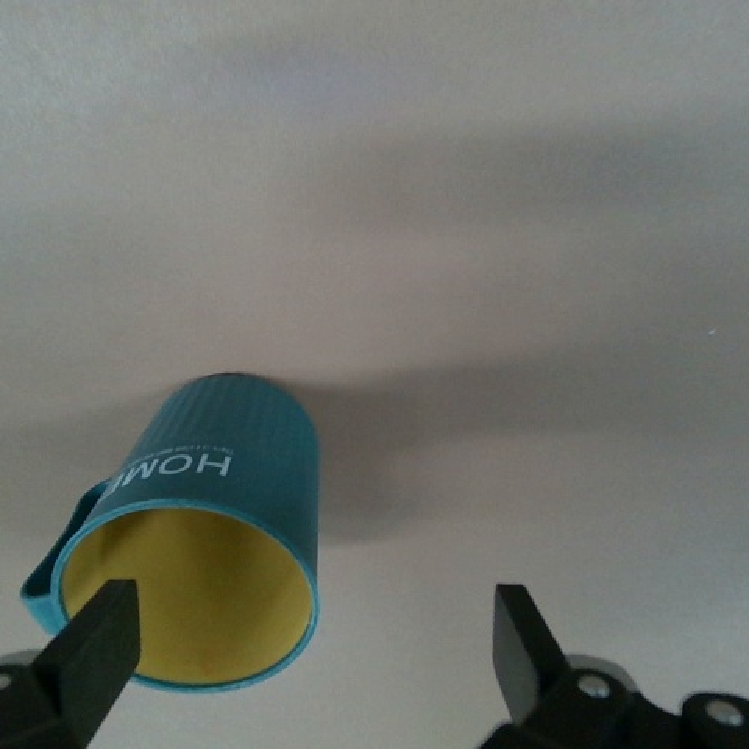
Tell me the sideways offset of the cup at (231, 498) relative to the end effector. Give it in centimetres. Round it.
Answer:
Left: 3 cm.
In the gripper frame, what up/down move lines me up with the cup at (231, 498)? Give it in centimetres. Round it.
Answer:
Up: 2 cm.
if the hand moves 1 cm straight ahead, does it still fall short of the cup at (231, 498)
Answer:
Yes.
